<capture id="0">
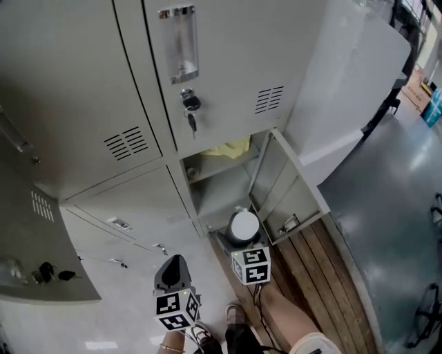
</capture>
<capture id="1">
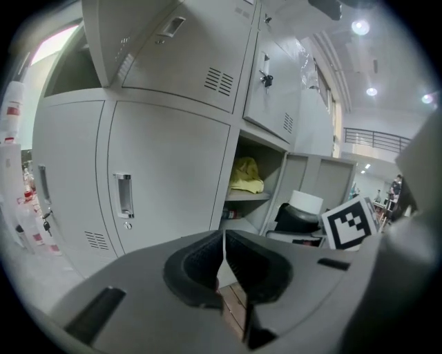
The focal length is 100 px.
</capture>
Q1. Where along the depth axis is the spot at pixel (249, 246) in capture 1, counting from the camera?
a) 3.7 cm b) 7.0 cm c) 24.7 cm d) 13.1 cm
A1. b

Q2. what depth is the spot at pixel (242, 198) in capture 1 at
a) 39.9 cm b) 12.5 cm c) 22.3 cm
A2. a

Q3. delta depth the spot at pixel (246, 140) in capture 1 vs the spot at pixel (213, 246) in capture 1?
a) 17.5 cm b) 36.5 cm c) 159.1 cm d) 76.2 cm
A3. b

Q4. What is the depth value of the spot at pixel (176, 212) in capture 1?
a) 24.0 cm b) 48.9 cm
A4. a

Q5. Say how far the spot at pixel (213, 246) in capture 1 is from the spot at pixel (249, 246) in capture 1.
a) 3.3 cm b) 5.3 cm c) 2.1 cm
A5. a

